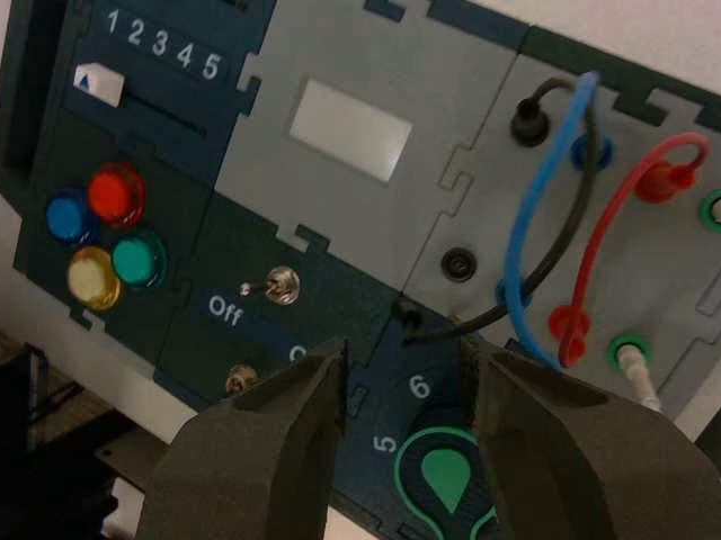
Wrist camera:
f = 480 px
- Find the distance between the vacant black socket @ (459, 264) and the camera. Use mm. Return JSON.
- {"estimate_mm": 187}
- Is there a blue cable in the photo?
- Yes, a blue cable is in the photo.
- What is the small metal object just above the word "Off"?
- It is a toggle switch.
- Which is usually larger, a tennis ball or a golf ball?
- A tennis ball is usually larger than a golf ball.
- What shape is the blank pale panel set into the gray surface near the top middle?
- A rectangle
